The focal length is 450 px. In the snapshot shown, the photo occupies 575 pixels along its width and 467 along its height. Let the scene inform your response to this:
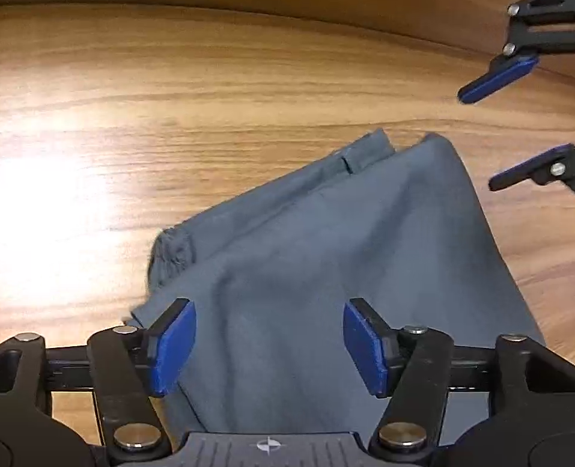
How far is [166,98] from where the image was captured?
1.044ft

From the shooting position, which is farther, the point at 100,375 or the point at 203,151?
the point at 203,151

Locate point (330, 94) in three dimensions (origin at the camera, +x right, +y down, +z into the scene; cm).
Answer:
(3.7, -12.0, 38.0)

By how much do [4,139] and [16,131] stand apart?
10mm

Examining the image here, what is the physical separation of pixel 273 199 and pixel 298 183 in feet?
0.079

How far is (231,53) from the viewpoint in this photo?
0.353 m

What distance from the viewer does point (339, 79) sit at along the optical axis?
391 mm

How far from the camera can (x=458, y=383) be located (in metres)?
0.095

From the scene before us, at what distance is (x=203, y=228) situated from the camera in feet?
0.925

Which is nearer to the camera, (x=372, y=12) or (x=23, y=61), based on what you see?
(x=23, y=61)

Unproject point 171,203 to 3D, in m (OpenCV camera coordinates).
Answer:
(-0.078, -0.020, 0.299)

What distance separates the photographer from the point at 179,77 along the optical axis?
1.075 ft

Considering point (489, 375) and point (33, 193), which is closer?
point (489, 375)

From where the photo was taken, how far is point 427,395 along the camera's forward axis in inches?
3.01

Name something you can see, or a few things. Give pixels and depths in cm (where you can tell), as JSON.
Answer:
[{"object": "wooden table", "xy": [21, 137], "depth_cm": 26.6}, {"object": "grey garment", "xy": [322, 259]}]

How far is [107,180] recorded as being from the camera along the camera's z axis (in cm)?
28.4

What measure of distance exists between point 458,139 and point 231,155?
243 millimetres

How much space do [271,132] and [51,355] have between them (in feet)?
0.916
